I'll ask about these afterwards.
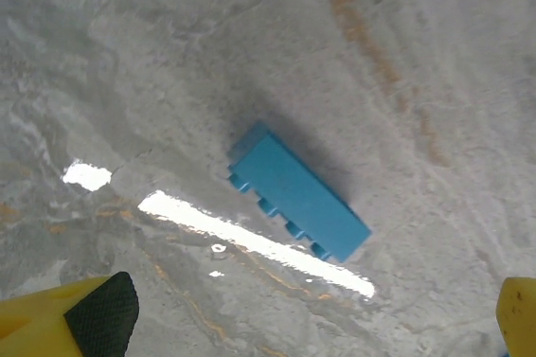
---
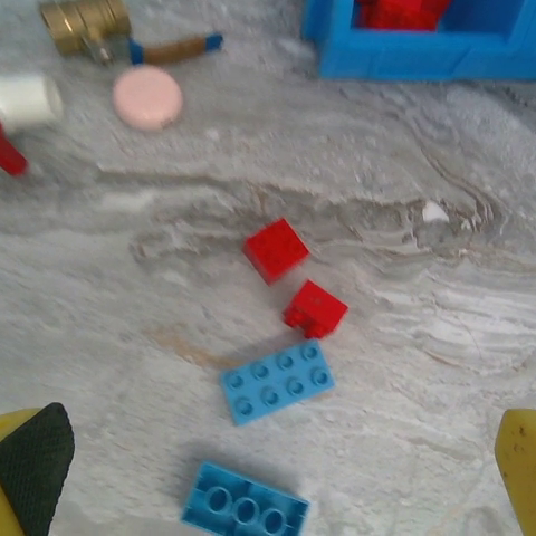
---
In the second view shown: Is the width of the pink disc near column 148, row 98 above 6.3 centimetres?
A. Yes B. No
B. No

